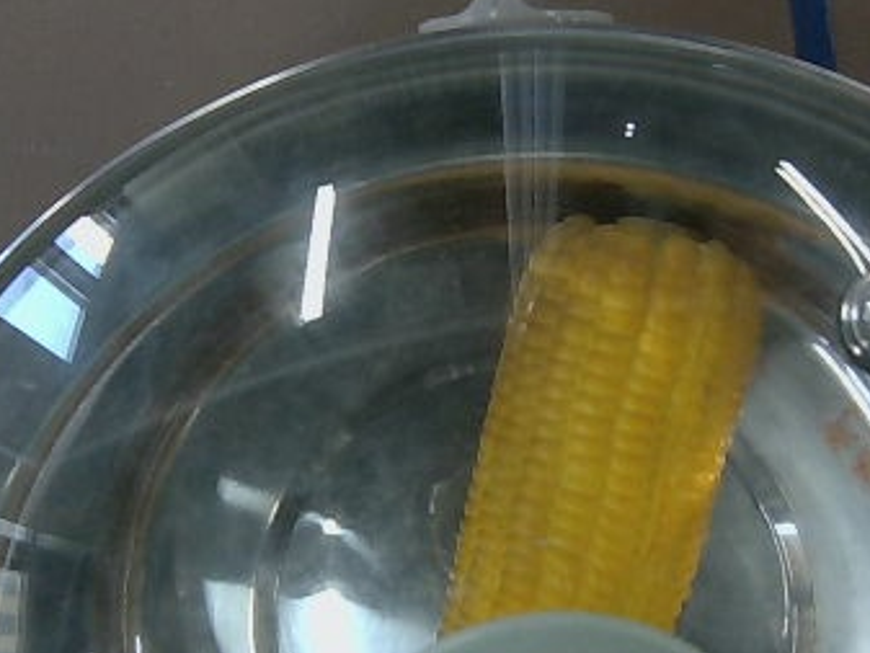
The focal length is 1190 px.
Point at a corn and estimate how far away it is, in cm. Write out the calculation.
Pixel: (633, 339)
Endpoints: (489, 411), (719, 470)
Size in pixels = sqrt((719 - 489)**2 + (470 - 411)**2) = 237 px
True size ~ 4.8 cm
Depth = focal length * true size / size in pixels = 1190 * 4.8 / 237 = 24.1 cm
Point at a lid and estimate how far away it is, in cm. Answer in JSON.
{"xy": [140, 545], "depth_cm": 25.2}
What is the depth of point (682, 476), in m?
0.23
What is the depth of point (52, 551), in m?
0.23
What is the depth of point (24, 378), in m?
0.20
